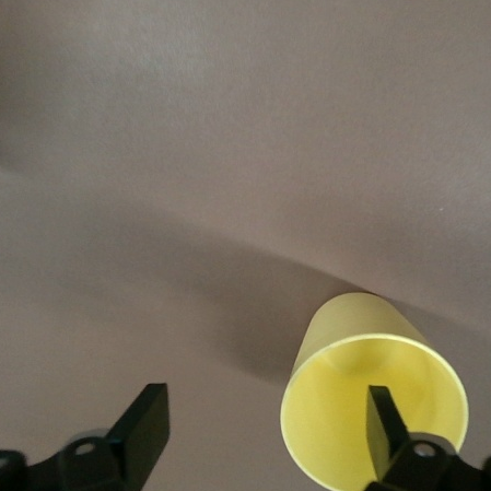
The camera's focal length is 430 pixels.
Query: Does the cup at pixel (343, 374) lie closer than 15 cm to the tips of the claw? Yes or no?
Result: Yes.
